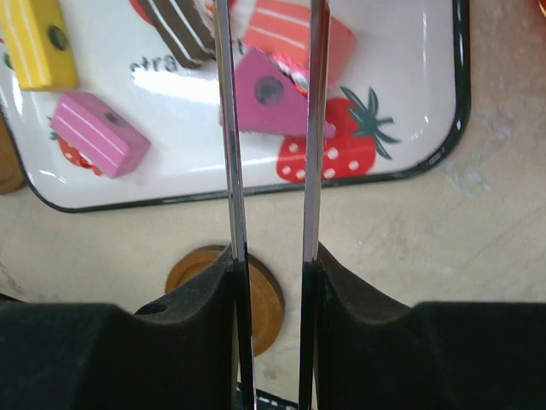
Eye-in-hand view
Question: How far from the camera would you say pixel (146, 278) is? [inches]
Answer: ~12.5 inches.

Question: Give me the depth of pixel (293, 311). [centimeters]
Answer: ~29.0 centimeters.

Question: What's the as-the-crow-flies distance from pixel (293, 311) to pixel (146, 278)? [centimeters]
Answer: ~14.4 centimeters.

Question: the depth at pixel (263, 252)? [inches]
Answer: ~11.0 inches.

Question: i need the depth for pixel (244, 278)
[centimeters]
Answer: ~11.1 centimeters.

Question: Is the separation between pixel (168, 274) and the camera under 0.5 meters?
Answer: Yep.

